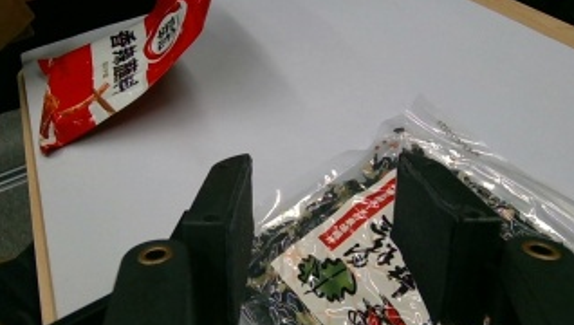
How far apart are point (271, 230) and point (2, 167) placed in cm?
139.5

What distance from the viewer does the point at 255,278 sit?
237 millimetres

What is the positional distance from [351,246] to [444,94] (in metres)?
0.19

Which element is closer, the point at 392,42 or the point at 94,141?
the point at 94,141

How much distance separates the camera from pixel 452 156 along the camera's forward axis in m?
0.29

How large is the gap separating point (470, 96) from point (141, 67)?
308 mm

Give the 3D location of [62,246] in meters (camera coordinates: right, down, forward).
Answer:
(-0.163, 0.061, 0.285)

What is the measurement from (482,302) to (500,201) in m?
0.21

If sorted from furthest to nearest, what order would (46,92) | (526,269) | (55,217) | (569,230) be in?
1. (46,92)
2. (55,217)
3. (569,230)
4. (526,269)

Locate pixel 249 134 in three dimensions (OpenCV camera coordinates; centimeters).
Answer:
(-3.2, -2.5, 34.6)

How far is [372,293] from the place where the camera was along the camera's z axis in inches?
8.82

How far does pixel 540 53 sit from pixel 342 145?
24.1 cm

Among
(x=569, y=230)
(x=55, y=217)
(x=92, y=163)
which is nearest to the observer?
(x=569, y=230)

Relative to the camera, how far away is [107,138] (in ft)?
1.17

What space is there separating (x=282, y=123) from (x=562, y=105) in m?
0.24

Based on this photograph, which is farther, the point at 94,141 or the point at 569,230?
the point at 94,141

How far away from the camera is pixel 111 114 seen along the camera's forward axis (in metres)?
0.36

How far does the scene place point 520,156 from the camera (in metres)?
0.30

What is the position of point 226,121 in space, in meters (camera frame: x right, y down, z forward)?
(-0.055, -0.037, 0.359)

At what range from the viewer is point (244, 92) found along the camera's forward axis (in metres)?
0.39

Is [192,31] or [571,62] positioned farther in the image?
[571,62]

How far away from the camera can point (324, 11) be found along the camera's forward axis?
1.593 ft

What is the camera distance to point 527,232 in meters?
0.24
